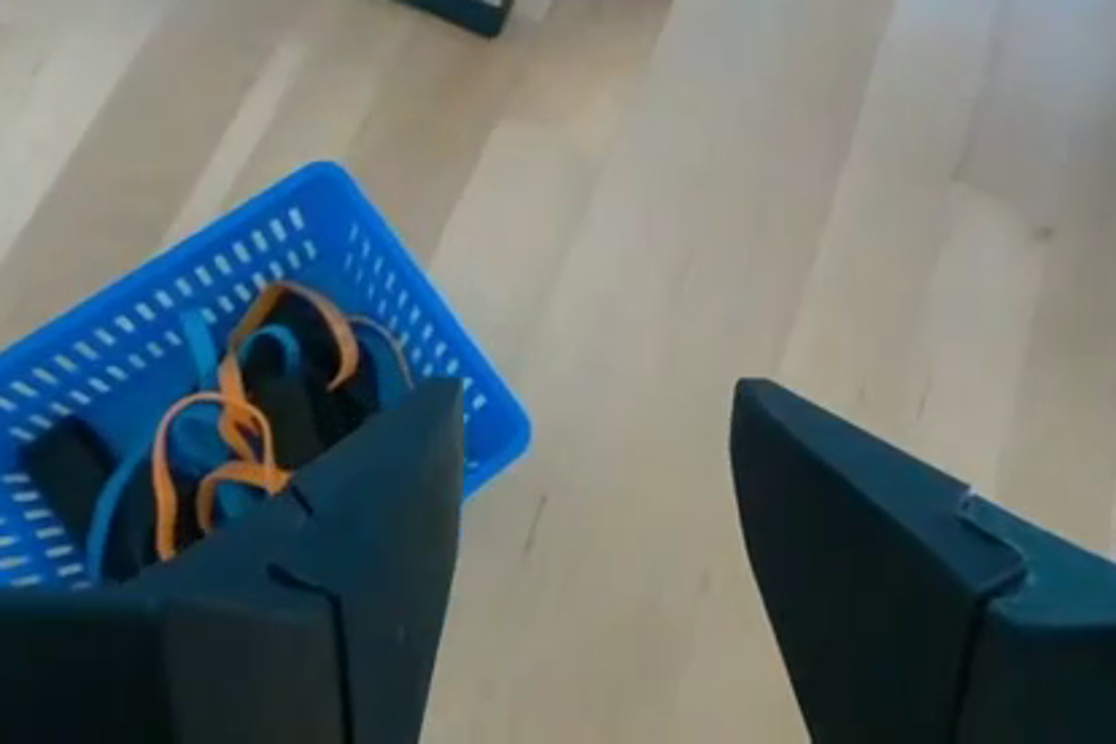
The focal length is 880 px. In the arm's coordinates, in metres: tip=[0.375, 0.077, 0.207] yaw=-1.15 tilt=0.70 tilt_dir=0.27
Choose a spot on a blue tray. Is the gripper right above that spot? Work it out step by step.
Blue tray: at (184, 421)
Spot straight below the gripper: (472, 522)
Error right in the image ≈ -0.095 m
Error up in the image ≈ 0.029 m
Image right, in the arm's axes = (cos(yaw), sin(yaw)) = (cos(-1.15), sin(-1.15)) = (0.408, -0.913)
Image up, in the arm's axes = (-sin(yaw), cos(yaw)) = (0.913, 0.408)
Move = error right × image right + error up × image up = -0.095 × (0.408, -0.913) + 0.029 × (0.913, 0.408) = (-0.012, 0.099) m
New position = tip + move = (0.375, 0.077) + (-0.012, 0.099) = (0.363, 0.176) m
Length of the move = √((-0.012)² + 0.099²) = 0.100 m
Lined up (within 0.02 m)? 0.100 ≥ 0.02, so no
